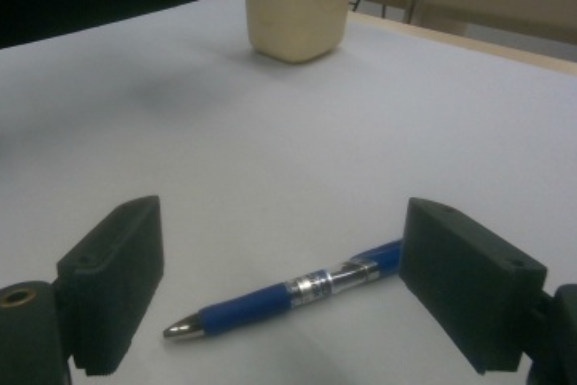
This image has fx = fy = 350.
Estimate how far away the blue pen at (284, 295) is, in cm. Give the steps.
Real span ~ 1.2 cm
Edge pixels: (280, 282), (289, 310)
Apparent span = sqrt((289 - 280)**2 + (310 - 282)**2) = 29 px
Depth = focal length * real span / apparent span = 350 * 1.2 / 29 = 14.5 cm
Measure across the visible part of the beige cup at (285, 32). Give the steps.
Real span ~ 9.6 cm
Edge pixels: (249, 32), (343, 32)
Apparent span = 343 - 249 = 94 px
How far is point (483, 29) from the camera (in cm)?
152.1
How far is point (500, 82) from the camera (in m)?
0.305
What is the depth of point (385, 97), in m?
0.296
